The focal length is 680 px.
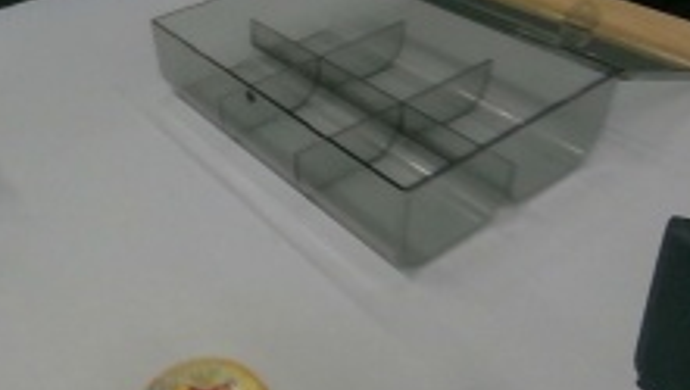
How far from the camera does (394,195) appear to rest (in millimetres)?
240

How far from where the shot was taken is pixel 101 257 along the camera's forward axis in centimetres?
26.8

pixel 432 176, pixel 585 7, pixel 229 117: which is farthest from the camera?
pixel 585 7

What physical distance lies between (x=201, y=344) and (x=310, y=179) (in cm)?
8.6

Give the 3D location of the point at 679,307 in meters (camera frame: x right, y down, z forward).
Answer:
(0.039, 0.013, 0.087)

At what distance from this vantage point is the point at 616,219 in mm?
295

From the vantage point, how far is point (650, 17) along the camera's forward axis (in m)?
0.481

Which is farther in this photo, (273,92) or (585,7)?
(585,7)

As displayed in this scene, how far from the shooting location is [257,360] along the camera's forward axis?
0.233m

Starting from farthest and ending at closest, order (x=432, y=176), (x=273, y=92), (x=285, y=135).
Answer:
(x=273, y=92) → (x=285, y=135) → (x=432, y=176)

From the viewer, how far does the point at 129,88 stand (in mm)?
372

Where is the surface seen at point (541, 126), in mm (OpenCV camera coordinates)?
(73, -26, 273)

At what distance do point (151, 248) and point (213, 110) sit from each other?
3.45 inches

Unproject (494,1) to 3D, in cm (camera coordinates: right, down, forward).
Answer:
(9.8, -13.0, 47.7)

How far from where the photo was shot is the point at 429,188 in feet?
0.792

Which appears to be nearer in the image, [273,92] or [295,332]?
[295,332]

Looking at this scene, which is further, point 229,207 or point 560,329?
point 229,207

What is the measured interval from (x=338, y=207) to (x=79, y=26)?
261 mm

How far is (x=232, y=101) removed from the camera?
307 millimetres

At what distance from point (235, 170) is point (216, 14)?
0.099 meters

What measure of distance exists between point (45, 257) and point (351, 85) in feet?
0.582

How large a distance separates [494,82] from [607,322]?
5.48 inches

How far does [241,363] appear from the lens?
0.760ft
